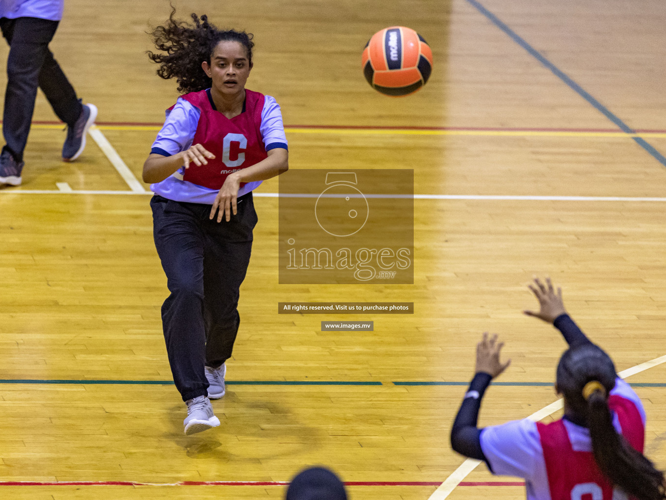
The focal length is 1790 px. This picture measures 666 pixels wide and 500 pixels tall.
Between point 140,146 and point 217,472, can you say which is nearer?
point 217,472

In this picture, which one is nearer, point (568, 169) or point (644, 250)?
point (644, 250)

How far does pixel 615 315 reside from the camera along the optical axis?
1089 cm

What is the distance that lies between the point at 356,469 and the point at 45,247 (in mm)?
4723

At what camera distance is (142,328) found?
33.6ft

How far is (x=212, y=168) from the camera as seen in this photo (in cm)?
797

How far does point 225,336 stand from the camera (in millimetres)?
8692

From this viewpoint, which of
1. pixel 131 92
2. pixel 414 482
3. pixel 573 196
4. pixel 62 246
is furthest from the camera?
pixel 131 92

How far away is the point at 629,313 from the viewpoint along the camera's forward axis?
11.0 m

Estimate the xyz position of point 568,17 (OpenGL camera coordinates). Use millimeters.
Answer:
(3586, 3538, -27194)

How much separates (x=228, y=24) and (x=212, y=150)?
15718 mm

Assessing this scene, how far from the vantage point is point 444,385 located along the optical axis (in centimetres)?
933

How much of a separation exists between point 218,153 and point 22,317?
2790mm

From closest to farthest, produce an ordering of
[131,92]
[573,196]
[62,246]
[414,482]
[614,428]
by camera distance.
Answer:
[614,428], [414,482], [62,246], [573,196], [131,92]

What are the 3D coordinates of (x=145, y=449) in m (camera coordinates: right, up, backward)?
(-0.84, -0.90, -8.05)

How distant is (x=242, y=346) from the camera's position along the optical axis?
1000 cm

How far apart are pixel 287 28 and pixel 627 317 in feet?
45.8

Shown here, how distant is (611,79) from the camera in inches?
817

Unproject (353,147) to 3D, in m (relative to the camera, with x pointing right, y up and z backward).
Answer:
(0.18, 0.91, -15.92)

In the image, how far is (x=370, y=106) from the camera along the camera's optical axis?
18388 millimetres

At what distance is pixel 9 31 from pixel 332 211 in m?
2.82

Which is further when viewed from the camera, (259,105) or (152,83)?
(152,83)

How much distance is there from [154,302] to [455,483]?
3540mm
